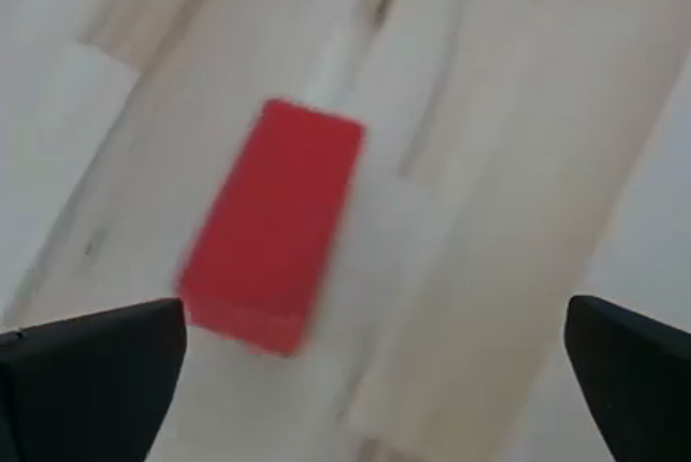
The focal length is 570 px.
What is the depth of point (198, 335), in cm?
14.9
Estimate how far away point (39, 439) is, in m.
0.063
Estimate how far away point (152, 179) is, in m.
0.157
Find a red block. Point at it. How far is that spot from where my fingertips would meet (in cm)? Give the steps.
Where the fingertips would meet: pixel (377, 325), depth ≈ 11.0 cm
Red block: pixel (271, 220), depth ≈ 13.4 cm
Ahead = object depth - fingertip depth = 13.4 - 11.0 = 2.4 cm
Right of the fingertips ≈ -2.2 cm
Down from the fingertips ≈ -2.0 cm
Straight-line distance = sqrt(ahead^2 + right^2 + down^2) = sqrt(2.4^2 + (-2.2)^2 + (-2.0)^2) = 3.8 cm
